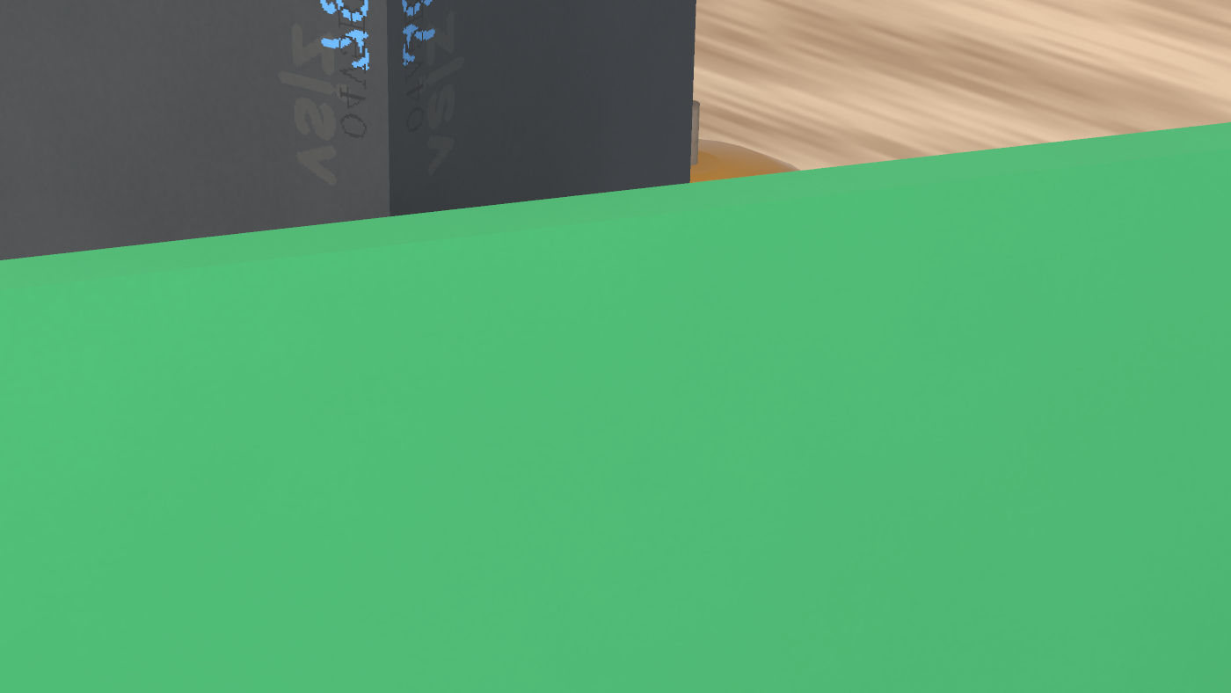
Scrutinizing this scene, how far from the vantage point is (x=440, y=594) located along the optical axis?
33.3 cm

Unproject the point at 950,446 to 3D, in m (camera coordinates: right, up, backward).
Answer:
(0.039, -0.012, -0.346)

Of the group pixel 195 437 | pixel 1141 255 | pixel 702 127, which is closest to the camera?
pixel 195 437

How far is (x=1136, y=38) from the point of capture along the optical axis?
0.82 m

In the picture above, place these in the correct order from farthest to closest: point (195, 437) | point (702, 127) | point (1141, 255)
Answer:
point (702, 127)
point (1141, 255)
point (195, 437)

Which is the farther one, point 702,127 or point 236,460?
point 702,127

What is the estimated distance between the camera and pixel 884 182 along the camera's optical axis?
0.33 metres

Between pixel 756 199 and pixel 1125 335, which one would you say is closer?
pixel 756 199

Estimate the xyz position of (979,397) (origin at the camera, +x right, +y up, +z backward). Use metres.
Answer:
(0.042, -0.006, -0.344)

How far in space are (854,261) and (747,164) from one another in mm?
149

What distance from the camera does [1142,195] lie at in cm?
33.9

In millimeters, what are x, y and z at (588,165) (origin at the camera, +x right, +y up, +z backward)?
(-3, 22, -364)

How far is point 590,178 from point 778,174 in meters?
0.04

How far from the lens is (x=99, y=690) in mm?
325

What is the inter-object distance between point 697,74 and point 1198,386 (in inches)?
23.55

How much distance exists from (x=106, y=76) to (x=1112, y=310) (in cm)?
11.8

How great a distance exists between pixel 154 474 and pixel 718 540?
0.219 feet

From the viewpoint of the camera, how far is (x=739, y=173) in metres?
0.47

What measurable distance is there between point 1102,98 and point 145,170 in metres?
0.53

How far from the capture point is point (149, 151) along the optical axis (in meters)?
0.34

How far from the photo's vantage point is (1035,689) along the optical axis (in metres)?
0.37

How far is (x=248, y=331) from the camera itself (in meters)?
0.31
